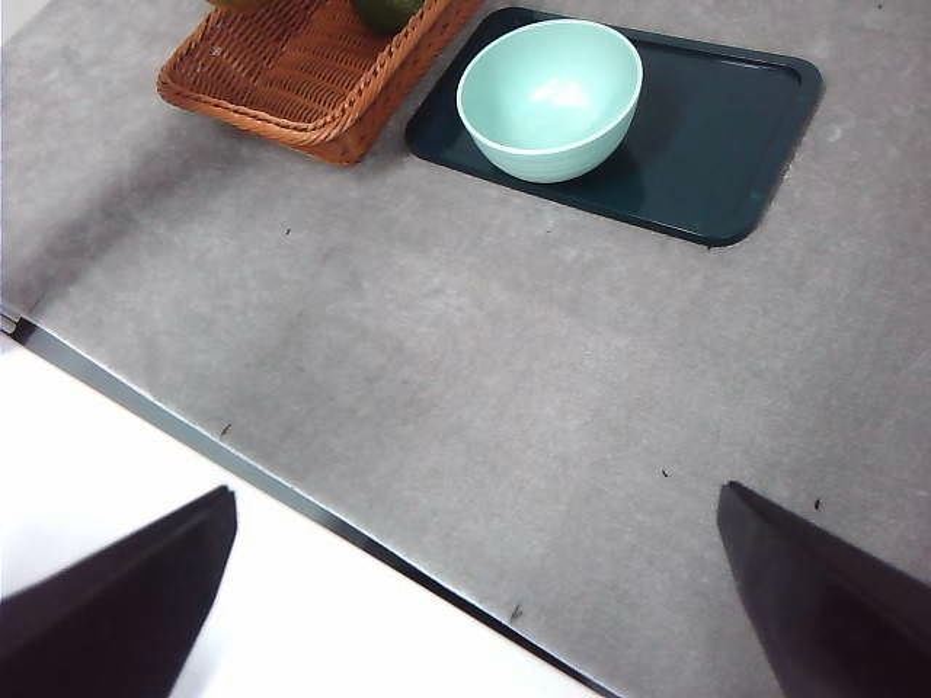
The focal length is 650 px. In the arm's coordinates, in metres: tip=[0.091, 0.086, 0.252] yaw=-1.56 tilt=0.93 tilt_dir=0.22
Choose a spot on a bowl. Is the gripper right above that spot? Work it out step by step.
Bowl: pixel (547, 95)
Spot straight below the gripper: (603, 649)
Gap right in the image ≈ -0.004 m
Gap up in the image ≈ 0.359 m
Image right, in the arm's axes = (cos(yaw), sin(yaw)) = (cos(-1.56), sin(-1.56)) = (0.011, -1.000)
Image up, in the arm's axes = (-sin(yaw), cos(yaw)) = (1.000, 0.011)
Move = gap right * image right + gap up * image up = -0.004 * (0.011, -1.000) + 0.359 * (1.000, 0.011) = (0.359, 0.008) m
Target = tip + move = (0.091, 0.086) + (0.359, 0.008) = (0.450, 0.094) m
Length of the move = sqrt(0.359^2 + 0.008^2) = 0.359 m
Lined up (within 0.02 m)? 0.359 >= 0.02, so no
